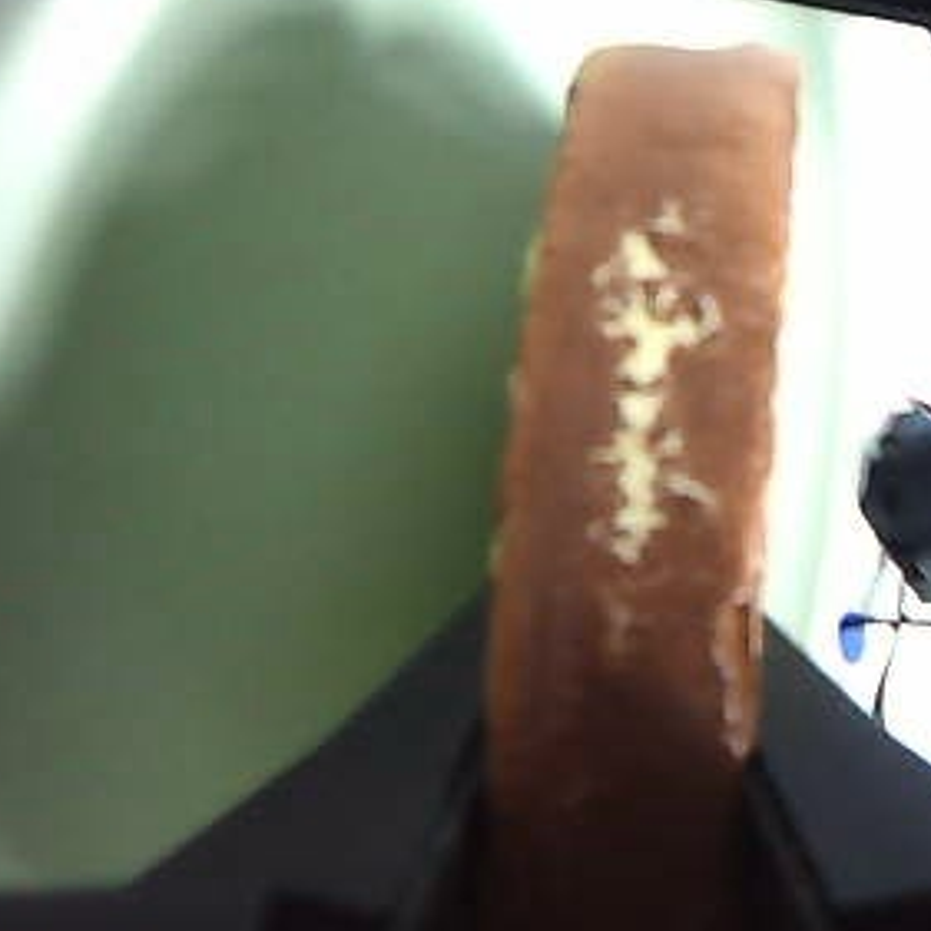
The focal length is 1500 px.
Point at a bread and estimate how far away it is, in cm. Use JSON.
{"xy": [624, 641], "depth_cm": 8.7}
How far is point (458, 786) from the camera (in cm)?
9.1
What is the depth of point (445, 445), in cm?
22.3
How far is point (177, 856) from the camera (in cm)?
8.3
